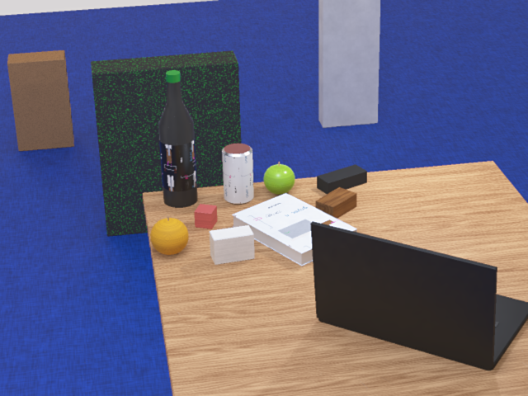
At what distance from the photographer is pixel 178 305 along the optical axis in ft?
7.12

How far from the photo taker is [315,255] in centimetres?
202.7

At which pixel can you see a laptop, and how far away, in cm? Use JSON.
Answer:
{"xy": [412, 297], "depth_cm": 196.1}

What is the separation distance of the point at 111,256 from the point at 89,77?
1862 mm

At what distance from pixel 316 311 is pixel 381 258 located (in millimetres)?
205

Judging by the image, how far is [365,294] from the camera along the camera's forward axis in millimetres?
2013

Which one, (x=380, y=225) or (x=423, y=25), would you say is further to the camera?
(x=423, y=25)

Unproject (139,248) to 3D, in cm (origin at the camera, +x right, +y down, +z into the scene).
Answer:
(-45.4, 18.6, 421.2)

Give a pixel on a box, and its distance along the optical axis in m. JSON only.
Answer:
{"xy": [341, 179], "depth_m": 2.572}

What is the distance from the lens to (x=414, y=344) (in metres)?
2.01

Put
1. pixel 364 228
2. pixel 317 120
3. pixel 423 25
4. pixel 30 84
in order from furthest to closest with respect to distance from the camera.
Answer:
pixel 423 25 → pixel 317 120 → pixel 30 84 → pixel 364 228

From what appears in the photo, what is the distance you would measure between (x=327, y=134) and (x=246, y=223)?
2.73 m

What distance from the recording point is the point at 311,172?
4.75m

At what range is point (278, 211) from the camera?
8.001ft

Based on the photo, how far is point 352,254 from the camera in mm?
1982

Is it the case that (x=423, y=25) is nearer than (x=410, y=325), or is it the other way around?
(x=410, y=325)

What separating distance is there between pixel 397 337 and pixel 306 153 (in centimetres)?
293.0

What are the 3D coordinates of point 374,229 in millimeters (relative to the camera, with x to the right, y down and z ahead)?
(233, 67, 2419)

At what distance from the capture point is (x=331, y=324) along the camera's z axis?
209.4 cm
